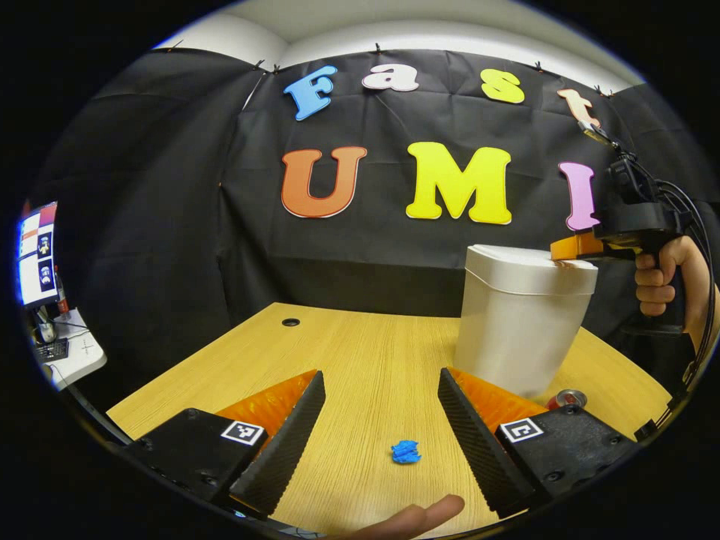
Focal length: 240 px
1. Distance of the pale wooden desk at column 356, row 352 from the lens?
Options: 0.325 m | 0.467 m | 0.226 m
0.467 m
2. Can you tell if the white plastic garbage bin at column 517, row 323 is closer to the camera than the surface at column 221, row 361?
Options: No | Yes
Yes
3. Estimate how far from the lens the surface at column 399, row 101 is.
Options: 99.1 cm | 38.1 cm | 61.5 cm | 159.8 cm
61.5 cm
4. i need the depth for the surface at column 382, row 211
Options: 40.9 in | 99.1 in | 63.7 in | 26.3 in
26.3 in
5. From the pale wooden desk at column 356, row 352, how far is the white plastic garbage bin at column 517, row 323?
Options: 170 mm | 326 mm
326 mm
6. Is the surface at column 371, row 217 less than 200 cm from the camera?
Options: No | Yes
Yes
